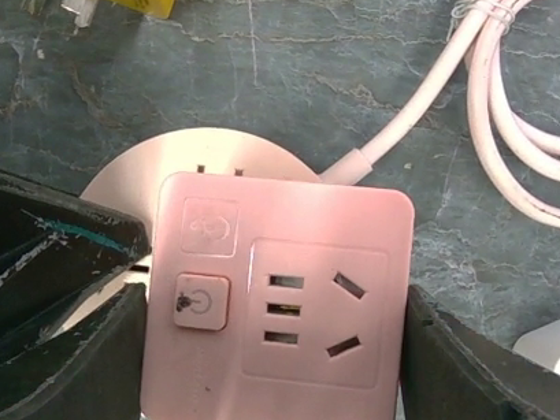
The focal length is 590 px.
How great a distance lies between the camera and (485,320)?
9.23 inches

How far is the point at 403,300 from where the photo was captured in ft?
0.430

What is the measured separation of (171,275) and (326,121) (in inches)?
4.61

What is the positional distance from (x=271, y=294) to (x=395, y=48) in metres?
0.139

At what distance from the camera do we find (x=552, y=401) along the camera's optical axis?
7.6 cm

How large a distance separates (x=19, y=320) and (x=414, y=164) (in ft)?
0.499

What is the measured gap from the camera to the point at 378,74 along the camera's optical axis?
233mm

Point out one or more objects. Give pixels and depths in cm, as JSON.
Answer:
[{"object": "pink cube plug", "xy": [277, 326], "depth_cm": 13.2}, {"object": "round pink socket", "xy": [210, 152], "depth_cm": 19.8}]

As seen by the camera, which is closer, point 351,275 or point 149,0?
point 351,275

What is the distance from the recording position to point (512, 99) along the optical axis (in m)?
0.237

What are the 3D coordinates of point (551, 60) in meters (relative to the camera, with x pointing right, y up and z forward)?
(0.109, 0.060, 0.239)

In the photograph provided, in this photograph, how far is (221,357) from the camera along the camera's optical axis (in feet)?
0.433

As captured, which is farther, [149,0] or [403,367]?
[149,0]

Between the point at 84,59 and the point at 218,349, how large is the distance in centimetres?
14.2

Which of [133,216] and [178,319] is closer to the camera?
[178,319]

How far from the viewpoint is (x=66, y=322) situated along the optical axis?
6.95 inches

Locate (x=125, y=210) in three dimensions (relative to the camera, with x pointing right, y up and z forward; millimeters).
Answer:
(-52, 0, 200)

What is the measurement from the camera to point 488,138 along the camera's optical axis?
0.735 feet
